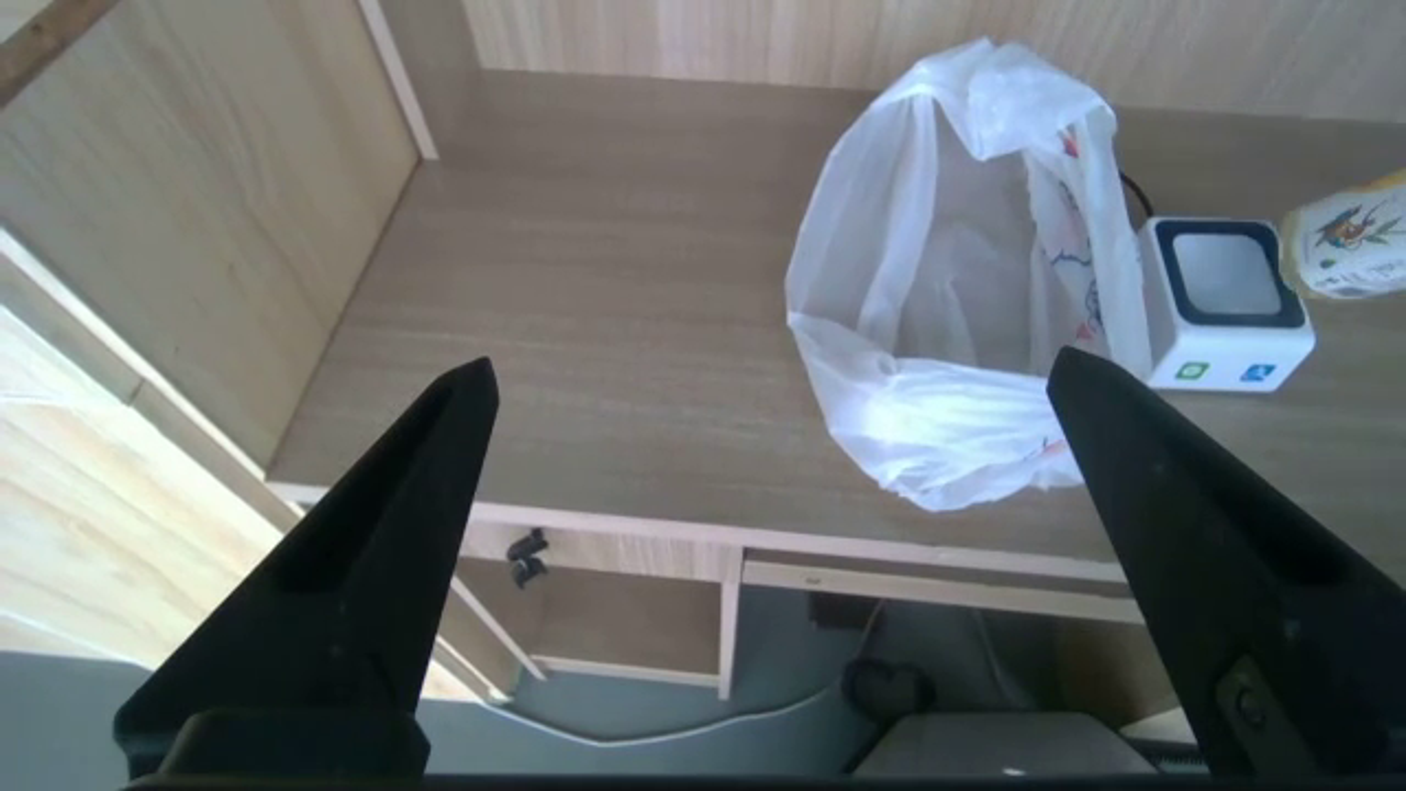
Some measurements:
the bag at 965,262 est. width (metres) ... 0.225
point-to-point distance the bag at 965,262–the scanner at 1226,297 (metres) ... 0.173
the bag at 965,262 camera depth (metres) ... 0.559
